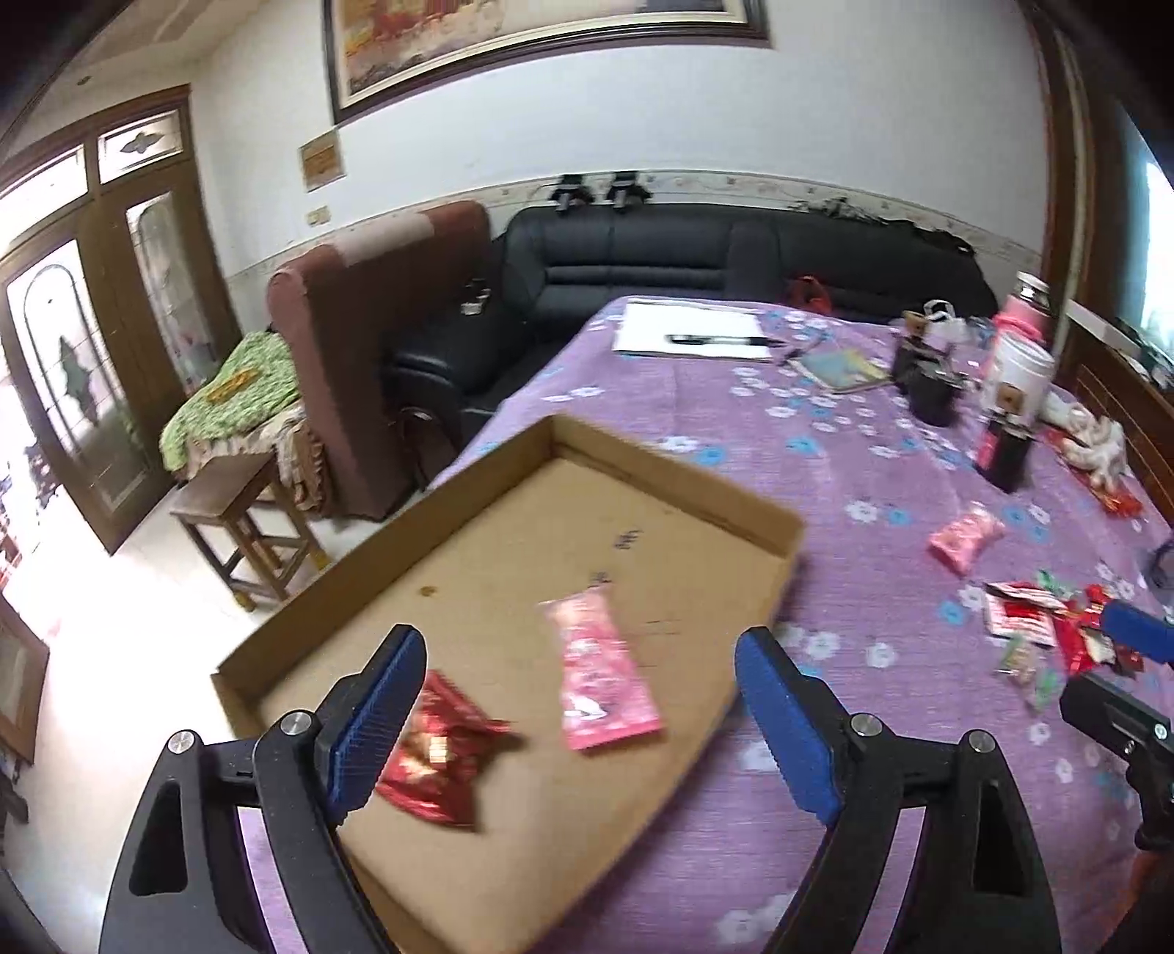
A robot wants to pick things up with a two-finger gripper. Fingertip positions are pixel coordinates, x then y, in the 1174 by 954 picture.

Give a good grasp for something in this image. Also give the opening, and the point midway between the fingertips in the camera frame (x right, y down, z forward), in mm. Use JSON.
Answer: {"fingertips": [[542, 682], [650, 660]], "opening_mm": 56, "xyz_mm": [8, 83, 216]}

